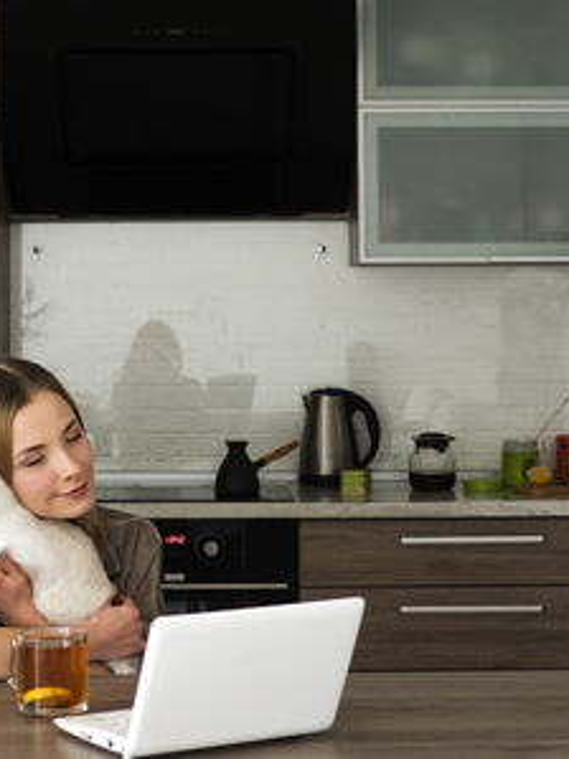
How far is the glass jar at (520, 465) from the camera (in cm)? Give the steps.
Endpoints: (519, 438), (519, 488)
Physical size: about 13.7 cm
Size in pixels = 488 - 438 = 50 px
Focal length: about 1540 px
Depth = focal length * physical size / size in pixels = 1540 * 13.7 / 50 = 422.0 cm
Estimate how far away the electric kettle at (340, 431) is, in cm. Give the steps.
Endpoints: (334, 387), (334, 487)
Physical size: about 27.3 cm
Size in pixels = 487 - 387 = 100 px
Depth = focal length * physical size / size in pixels = 1540 * 27.3 / 100 = 420.4 cm
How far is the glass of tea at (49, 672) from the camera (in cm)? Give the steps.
Endpoints: (49, 628), (49, 716)
Physical size: about 10.5 cm
Size in pixels = 716 - 628 = 88 px
Depth = focal length * physical size / size in pixels = 1540 * 10.5 / 88 = 183.8 cm
